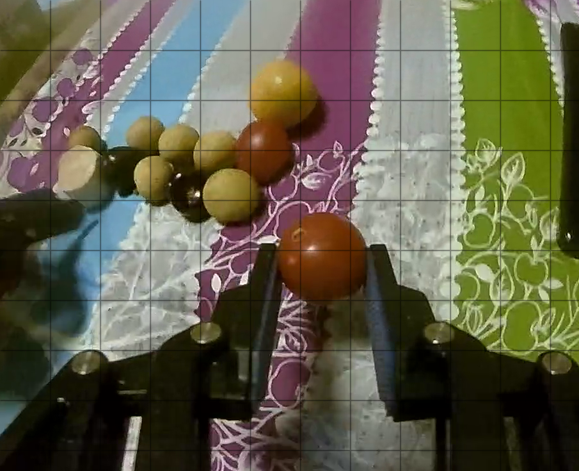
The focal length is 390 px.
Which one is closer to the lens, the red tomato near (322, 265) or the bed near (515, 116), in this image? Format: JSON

{"estimate": "red tomato"}

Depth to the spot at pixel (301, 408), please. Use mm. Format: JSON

{"estimate_mm": 140}

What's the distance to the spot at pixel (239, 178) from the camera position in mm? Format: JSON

{"estimate_mm": 183}

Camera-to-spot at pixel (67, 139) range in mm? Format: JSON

{"estimate_mm": 260}

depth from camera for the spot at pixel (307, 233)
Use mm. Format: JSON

{"estimate_mm": 113}

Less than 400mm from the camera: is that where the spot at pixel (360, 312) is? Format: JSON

{"estimate": true}

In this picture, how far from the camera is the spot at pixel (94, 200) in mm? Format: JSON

{"estimate_mm": 211}

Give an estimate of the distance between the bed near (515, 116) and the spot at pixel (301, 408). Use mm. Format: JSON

{"estimate_mm": 171}

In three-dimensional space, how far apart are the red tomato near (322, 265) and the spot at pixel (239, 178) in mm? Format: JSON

{"estimate_mm": 87}

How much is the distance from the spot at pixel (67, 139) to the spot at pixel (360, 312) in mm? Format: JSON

{"estimate_mm": 245}

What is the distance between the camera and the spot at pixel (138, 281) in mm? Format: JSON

{"estimate_mm": 190}

